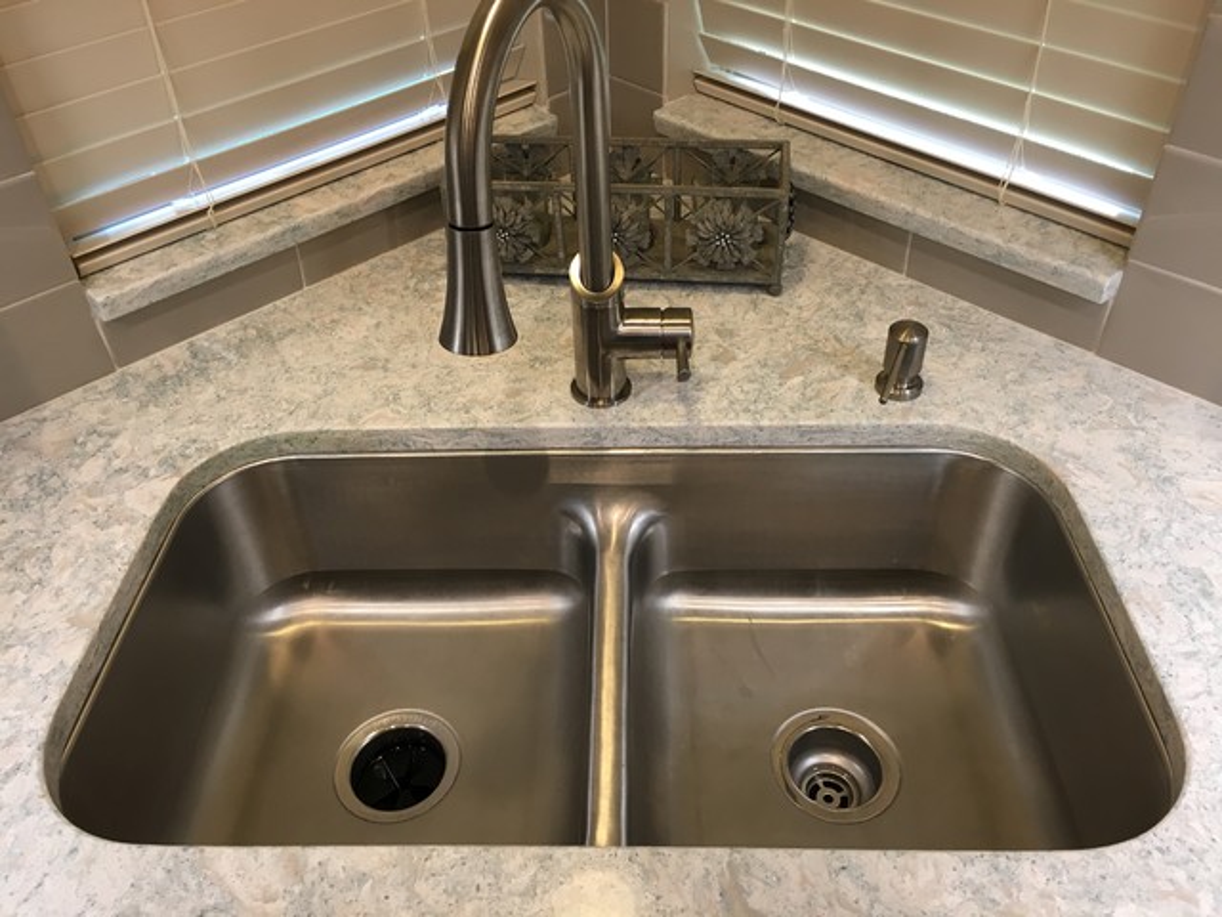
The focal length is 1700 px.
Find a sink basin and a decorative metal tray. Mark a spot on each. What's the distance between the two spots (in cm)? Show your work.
Sink basin: at (621, 663), depth ≈ 136.5 cm
Decorative metal tray: at (650, 207), depth ≈ 156.4 cm
Difference in the image plane ≈ 39.7 cm
Depth difference = 156.4 - 136.5 = 19.9 cm
Distance = √(difference in the image plane² + depth difference²) = √(39.7² + 19.9²) = 44.4 cm
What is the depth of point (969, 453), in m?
1.441
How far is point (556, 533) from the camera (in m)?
1.522
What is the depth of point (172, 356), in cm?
153.6
